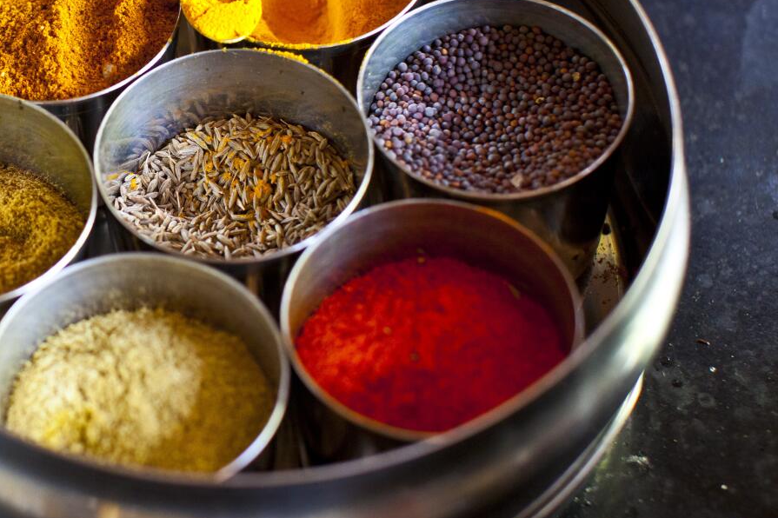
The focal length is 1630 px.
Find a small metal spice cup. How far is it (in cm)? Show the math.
Position in the image: (136, 295)
Opposite edges: (6, 315), (279, 339)
Span in the image = sqrt((279 - 6)^2 + (339 - 315)^2) = 274 px
Actual span ≈ 6.1 cm
Distance = focal length * actual span / span in the image = 1630 * 6.1 / 274 = 36.3 cm
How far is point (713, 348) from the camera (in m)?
0.41
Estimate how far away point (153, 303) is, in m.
0.37
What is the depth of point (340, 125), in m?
0.40
